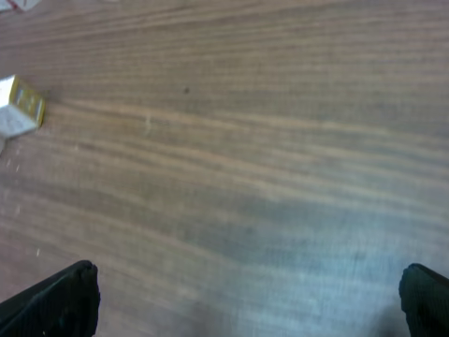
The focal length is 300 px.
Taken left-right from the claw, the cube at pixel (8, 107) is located 7.1 inches left.
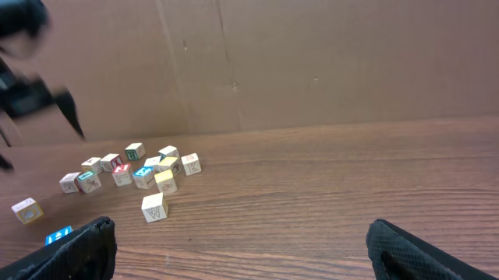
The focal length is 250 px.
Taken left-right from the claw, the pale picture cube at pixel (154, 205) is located 5.5 inches left.
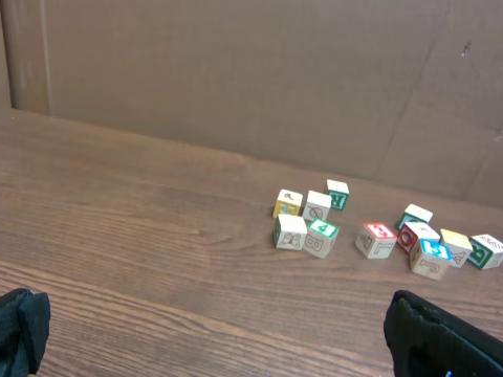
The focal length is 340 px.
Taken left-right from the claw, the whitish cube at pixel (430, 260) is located 10.0 inches right.
